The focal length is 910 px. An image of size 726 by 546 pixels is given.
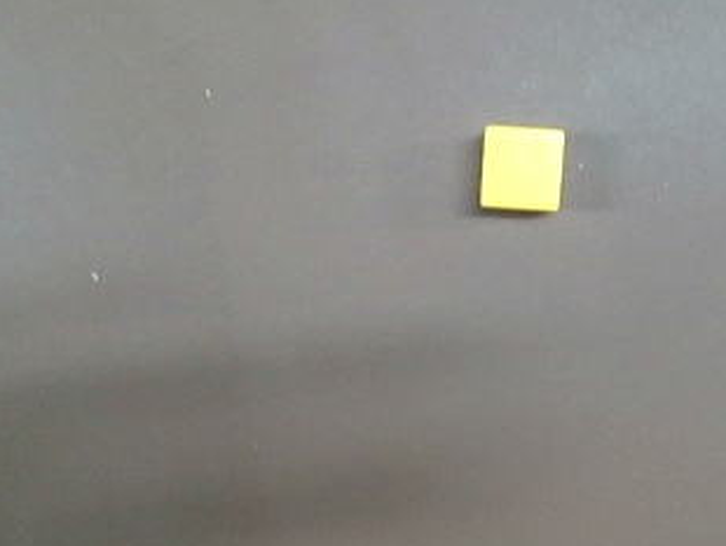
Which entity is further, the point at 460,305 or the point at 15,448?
the point at 15,448

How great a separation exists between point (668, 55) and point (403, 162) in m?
0.189

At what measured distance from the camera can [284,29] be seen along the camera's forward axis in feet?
2.074

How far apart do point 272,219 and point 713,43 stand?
31.7 centimetres

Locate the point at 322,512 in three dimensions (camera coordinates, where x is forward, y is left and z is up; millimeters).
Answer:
(660, 30, -176)

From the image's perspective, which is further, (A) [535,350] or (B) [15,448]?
(B) [15,448]

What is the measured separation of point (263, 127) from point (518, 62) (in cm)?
17.7

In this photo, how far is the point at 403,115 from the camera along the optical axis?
625 mm

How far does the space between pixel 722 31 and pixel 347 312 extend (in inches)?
12.30

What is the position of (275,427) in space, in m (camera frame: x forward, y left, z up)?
(0.659, 0.062, -0.112)

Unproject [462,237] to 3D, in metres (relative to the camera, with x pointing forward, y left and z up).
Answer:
(0.626, -0.069, 0.023)

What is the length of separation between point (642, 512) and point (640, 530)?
14 millimetres

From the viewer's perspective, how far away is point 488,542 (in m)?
0.642

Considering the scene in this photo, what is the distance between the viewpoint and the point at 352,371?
2.121ft

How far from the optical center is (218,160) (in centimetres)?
64.7

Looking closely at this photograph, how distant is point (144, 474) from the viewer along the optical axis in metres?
0.679

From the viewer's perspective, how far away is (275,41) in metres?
0.634

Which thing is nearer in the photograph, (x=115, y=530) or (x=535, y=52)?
(x=535, y=52)

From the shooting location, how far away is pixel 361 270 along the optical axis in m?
0.639

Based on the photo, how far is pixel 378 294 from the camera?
63.8cm

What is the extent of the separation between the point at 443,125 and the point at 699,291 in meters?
0.208
